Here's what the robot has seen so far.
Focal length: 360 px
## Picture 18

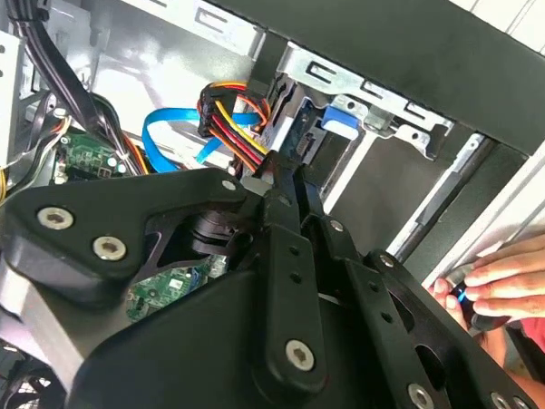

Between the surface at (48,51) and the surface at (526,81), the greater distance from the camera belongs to the surface at (48,51).
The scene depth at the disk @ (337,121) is 162 millimetres.
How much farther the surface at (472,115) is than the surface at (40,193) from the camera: 82 millimetres.
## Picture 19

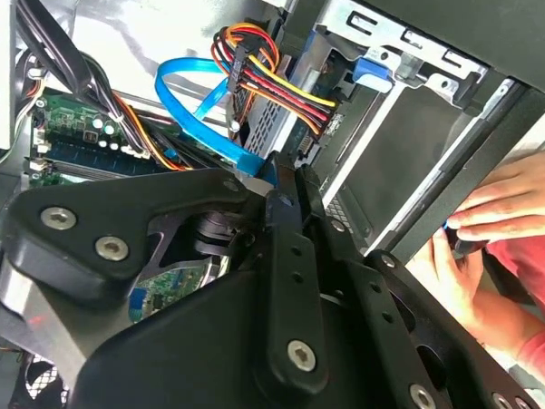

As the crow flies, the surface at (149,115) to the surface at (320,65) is 192 millimetres.
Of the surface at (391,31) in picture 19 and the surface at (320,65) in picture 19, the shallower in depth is the surface at (391,31) in picture 19.
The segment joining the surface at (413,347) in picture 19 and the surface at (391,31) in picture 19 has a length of 114 millimetres.
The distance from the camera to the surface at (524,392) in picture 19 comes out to 87 millimetres.
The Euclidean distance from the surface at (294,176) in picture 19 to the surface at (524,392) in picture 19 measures 94 millimetres.
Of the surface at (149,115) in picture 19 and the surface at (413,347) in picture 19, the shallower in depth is the surface at (413,347) in picture 19.
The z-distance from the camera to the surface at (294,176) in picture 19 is 142 millimetres.
